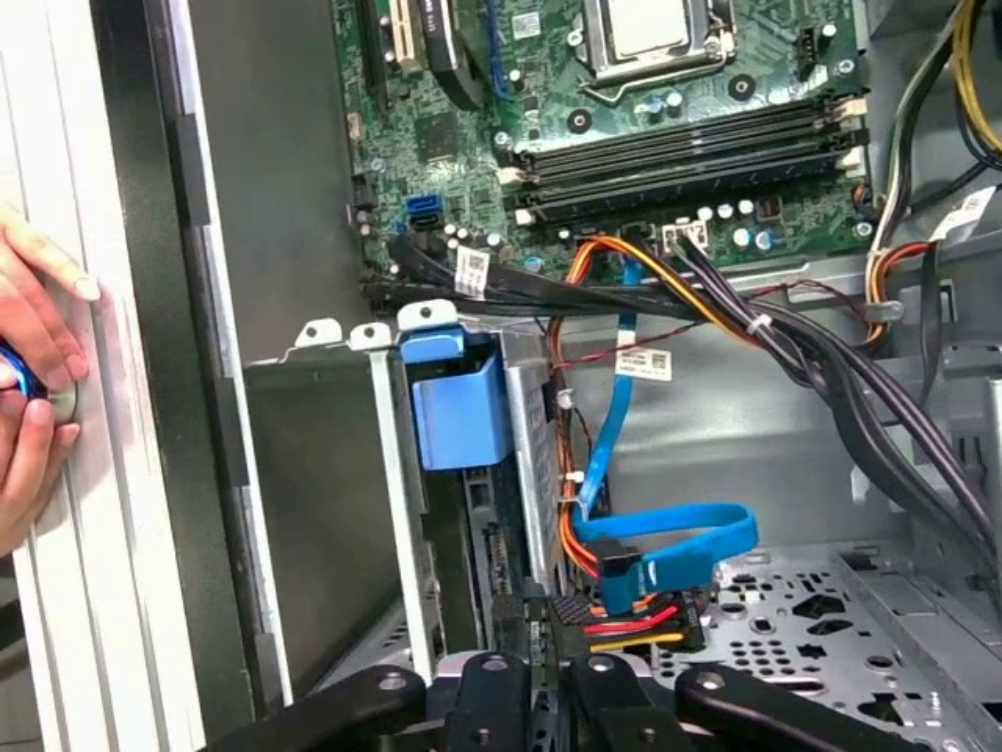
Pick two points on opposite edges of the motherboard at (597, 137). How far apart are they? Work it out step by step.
Real size ≈ 24.2 cm
Edges: (349, 137), (866, 137)
Size in pixels = 866 − 349 = 517 px
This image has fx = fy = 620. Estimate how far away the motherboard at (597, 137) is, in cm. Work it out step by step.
Depth = focal length × real size ÷ size in pixels = 620 × 24.2 ÷ 517 = 29.0 cm
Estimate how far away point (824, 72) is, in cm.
27.6
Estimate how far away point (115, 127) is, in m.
0.175
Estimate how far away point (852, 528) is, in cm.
30.1
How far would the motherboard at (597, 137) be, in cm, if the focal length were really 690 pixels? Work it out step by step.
Depth = focal length × real size ÷ size in pixels = 690 × 24.2 ÷ 517 = 32.3 cm
